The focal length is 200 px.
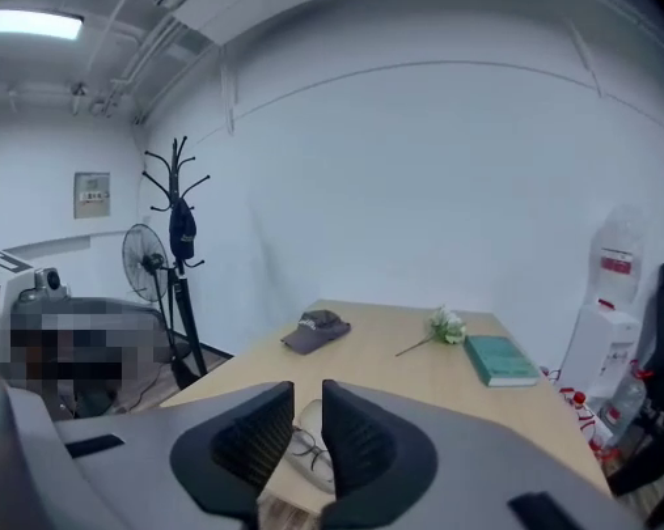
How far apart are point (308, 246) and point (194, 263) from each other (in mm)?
1375

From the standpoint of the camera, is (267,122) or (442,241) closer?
(442,241)

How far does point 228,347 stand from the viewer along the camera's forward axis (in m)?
1.831

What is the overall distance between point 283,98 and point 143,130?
8.857 ft

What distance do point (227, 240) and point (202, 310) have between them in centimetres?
94.5

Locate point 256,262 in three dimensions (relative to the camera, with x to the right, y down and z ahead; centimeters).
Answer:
(-61.3, -2.7, 153.9)

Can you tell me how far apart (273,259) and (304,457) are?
133.0cm

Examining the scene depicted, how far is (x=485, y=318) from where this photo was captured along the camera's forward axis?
3.180 ft

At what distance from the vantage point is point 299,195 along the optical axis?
4.386 feet

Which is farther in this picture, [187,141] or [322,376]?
[187,141]

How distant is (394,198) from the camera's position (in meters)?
1.152

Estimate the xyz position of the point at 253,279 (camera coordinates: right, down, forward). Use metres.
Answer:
(-0.653, 0.116, 1.572)

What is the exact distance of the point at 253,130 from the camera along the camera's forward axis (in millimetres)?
1379

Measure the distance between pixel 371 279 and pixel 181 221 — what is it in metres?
1.146

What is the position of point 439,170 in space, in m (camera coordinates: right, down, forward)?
(0.622, -0.542, 1.051)

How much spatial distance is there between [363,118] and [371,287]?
1076 mm

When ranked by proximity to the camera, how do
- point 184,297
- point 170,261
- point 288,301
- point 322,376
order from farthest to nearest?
1. point 170,261
2. point 288,301
3. point 184,297
4. point 322,376

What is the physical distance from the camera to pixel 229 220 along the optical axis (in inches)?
61.92

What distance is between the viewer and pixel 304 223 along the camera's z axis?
53.23 inches

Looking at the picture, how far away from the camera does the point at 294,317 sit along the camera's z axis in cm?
149.1

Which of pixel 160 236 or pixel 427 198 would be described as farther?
pixel 160 236

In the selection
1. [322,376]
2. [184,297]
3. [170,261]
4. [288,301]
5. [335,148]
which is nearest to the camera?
[322,376]

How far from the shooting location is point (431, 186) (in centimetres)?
107.8
